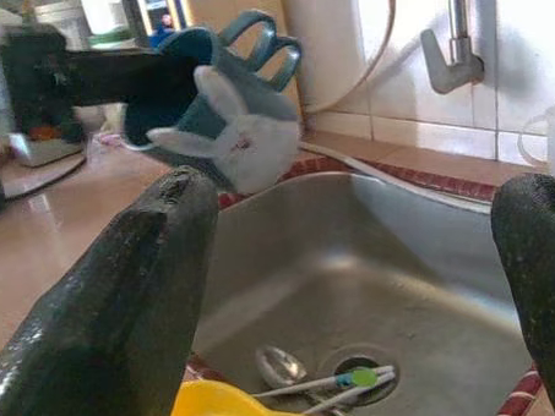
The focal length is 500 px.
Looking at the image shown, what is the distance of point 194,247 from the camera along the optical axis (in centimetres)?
8.7

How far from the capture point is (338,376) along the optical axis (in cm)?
52.9

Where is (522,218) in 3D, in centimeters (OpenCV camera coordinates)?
(4.3, 0.2, 8.5)

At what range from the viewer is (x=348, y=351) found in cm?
56.2

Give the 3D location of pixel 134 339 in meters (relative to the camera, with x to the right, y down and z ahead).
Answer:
(-0.017, 0.016, 0.063)

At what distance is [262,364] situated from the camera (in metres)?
0.559

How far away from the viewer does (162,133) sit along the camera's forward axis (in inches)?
10.16

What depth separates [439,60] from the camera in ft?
1.581

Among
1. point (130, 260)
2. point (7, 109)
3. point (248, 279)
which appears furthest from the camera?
point (248, 279)

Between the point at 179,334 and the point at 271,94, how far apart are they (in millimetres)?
237

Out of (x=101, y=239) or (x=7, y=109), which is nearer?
(x=101, y=239)

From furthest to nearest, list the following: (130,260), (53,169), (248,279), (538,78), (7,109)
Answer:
(53,169)
(248,279)
(538,78)
(7,109)
(130,260)

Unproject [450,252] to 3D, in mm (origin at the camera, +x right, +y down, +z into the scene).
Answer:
(193, 50, 542)

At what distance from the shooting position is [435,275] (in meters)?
0.575

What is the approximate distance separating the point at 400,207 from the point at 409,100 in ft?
0.477

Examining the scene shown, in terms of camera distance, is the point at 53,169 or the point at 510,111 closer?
the point at 510,111

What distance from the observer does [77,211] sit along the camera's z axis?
660mm

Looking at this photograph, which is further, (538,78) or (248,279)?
(248,279)

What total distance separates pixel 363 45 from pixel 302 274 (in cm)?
31.7

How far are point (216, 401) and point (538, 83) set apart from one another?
45.0 cm

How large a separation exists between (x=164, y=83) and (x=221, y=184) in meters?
0.075

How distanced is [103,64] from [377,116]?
0.455 m

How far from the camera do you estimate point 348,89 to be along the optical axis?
2.241ft
